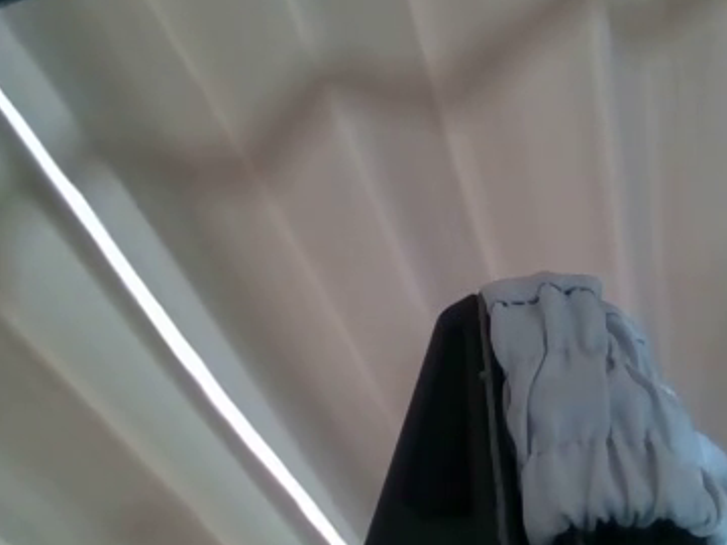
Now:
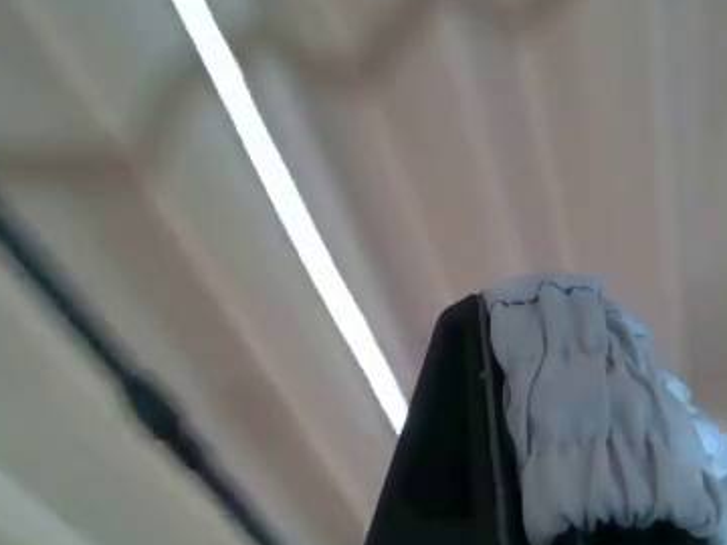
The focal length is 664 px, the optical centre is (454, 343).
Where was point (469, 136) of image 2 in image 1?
[385, 240]
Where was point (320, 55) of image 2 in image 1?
[199, 152]
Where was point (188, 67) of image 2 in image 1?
[8, 186]
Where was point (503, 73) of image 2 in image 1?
[428, 163]
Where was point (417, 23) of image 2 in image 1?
[312, 118]
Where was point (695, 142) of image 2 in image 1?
[659, 224]
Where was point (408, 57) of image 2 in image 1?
[307, 154]
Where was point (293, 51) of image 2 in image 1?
[159, 155]
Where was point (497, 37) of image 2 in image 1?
[419, 123]
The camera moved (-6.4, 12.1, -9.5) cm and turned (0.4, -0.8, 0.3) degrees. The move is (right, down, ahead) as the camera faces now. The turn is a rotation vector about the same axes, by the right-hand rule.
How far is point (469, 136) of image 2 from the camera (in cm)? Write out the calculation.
Match in image 1: (385, 240)
Lens distortion: small
Without the rotation = (385, 240) rotated by (-0.4, 0.8, -0.3) degrees = (394, 245)
Parallax in y = 245 − 136 = 109 px
Pixels from centre = 245 − 343 = -98 px
Depth = (focal length × move down − pixels from centre × move ahead) ÷ parallax = (664 × 12.1 − (-98) × (-9.5)) ÷ 109 = (8034.4 − 931) ÷ 109 = 7103.4 ÷ 109 = 65.2 cm
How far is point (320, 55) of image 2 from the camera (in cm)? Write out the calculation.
Match in image 1: (199, 152)
Lens distortion: small
Without the rotation = (199, 152) rotated by (-0.4, 0.8, -0.3) degrees = (209, 159)
Parallax in x = 209 − 320 = -111 px
Pixels from centre = 209 − 454 = -245 px
Depth = (focal length × move right − pixels from centre × move ahead) ÷ parallax = (664 × (-6.4) − (-245) × (-9.5)) ÷ (-111) = (-4249.6 − 2327.5) ÷ (-111) = -6577.1 ÷ (-111) = 59.3 cm
